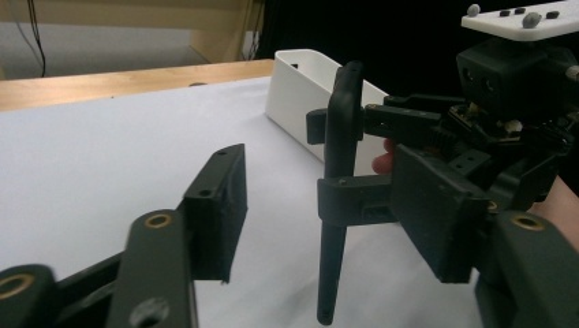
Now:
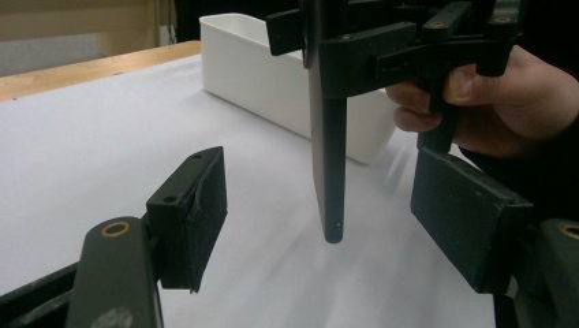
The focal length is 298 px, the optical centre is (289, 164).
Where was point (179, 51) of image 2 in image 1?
[254, 68]
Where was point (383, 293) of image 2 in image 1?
out of view
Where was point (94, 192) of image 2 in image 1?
[150, 195]
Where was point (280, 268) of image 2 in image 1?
[286, 309]
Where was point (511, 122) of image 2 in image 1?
hidden
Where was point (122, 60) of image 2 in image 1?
[203, 70]
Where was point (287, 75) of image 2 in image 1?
hidden
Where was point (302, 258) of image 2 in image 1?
[309, 305]
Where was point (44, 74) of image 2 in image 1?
[139, 74]
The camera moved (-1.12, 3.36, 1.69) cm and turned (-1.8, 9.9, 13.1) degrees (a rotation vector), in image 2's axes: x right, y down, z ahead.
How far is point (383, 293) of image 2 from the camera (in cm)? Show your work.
Same point in image 1: out of view, so can't triangulate
Estimated depth ≈ 22.7 cm
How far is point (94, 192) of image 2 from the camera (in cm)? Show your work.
Same point in image 1: (150, 195)
Lens distortion: small
With the camera's turn undone = (150, 195) rotated by (1.8, -9.9, -13.1) degrees = (94, 228)
Parallax in y = 228 − 192 = 36 px
Pixels from centre = 228 − 164 = 64 px
Depth = (focal length × move down − pixels from centre × move ahead) ÷ parallax = (298 × 3.36 − 64 × 1.69) ÷ 36 = (1001.28 − 108.16) ÷ 36 = 893.12 ÷ 36 = 24.8 cm
